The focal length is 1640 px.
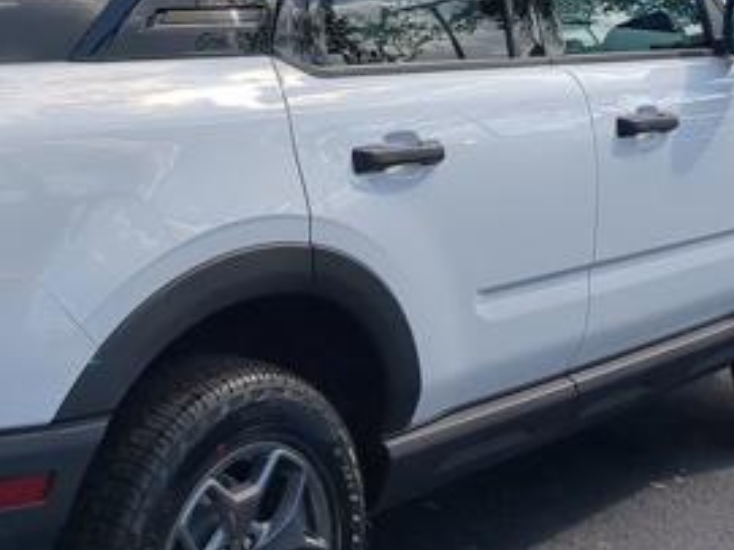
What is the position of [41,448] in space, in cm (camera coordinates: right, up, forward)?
(-56, -30, 278)

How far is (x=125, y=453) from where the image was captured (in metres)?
2.95

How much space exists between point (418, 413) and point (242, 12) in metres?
1.01

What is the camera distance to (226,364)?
3184 mm

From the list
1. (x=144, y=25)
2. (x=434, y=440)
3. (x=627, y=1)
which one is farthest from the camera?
(x=627, y=1)

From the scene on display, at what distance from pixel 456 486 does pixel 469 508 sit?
168 millimetres

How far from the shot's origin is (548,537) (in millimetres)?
4613

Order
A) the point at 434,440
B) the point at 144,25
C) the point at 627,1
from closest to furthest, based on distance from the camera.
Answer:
the point at 144,25
the point at 434,440
the point at 627,1

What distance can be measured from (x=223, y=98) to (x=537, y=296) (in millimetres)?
1160

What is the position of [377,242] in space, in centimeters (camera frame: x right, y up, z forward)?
(2, 7, 342)

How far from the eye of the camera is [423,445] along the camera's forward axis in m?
3.71

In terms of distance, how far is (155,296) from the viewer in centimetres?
293

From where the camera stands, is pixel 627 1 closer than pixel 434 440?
No

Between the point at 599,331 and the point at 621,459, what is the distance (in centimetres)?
116

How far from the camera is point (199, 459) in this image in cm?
306

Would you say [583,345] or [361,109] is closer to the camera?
[361,109]

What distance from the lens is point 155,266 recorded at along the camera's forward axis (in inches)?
115

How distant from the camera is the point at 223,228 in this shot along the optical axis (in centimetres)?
306

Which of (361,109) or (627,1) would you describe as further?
(627,1)

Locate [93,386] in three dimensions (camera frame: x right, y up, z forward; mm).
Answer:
(-480, -196, 2857)

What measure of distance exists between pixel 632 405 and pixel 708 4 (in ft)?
3.78

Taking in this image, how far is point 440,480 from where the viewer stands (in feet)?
12.6

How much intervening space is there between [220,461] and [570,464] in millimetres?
2311
